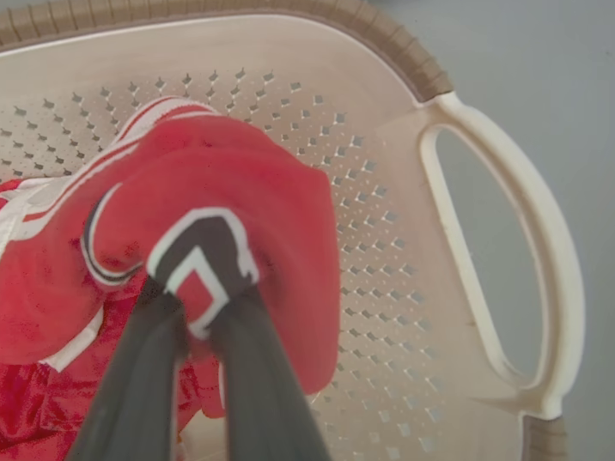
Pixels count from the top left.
At what distance from the camera does pixel (425, 105) appear in centimeters?
17.2 centimeters
how far past pixel (39, 112) is pixel (354, 104), depth-wise
Report lengths in centimeters.
3.6 centimeters
please estimate depth for pixel (537, 444)
Report lengths in centimeters.
17.2 centimeters
